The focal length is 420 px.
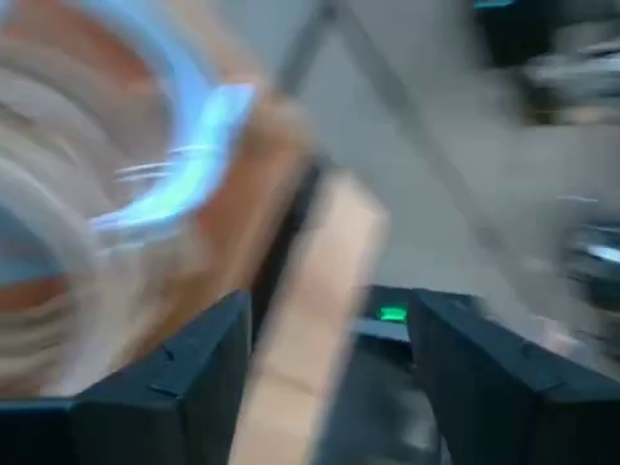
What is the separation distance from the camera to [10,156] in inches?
5.15

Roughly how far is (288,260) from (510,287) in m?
3.253

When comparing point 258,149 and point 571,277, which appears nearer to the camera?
point 258,149

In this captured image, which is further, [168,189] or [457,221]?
[457,221]

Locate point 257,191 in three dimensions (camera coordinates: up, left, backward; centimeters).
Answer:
(2.5, 3.2, -25.7)

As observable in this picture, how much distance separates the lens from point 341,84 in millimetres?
1718

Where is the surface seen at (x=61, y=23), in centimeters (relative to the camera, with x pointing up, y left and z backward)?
(8.8, 10.5, -17.3)

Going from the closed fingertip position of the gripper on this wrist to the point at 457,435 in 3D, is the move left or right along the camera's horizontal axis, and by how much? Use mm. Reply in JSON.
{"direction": "right", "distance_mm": 22}

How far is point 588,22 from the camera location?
114.41 inches

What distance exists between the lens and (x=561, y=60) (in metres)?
2.994

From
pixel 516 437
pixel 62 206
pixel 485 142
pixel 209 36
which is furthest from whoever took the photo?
pixel 485 142

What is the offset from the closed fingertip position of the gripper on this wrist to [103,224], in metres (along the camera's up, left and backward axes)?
(0.022, 0.086, -0.047)

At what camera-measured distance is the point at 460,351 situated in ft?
0.262

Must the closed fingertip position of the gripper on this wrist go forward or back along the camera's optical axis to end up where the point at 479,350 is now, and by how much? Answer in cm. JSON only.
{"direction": "back", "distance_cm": 3.6}

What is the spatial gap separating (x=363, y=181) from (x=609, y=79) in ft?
8.473

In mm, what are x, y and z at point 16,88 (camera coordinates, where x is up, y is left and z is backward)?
(53, 108, -149)

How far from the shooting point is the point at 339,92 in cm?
170.5

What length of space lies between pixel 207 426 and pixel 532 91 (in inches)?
144.52

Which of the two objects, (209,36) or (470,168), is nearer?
(209,36)

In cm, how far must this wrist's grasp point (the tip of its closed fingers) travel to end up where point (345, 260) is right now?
27.1

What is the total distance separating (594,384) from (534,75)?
3.501 metres

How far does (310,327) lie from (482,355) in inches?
11.12

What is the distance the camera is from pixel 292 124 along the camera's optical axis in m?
0.263

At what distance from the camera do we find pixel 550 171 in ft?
11.908

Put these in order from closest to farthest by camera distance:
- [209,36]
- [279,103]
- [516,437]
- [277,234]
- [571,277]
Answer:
1. [516,437]
2. [209,36]
3. [279,103]
4. [277,234]
5. [571,277]

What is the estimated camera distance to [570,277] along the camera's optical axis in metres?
3.855
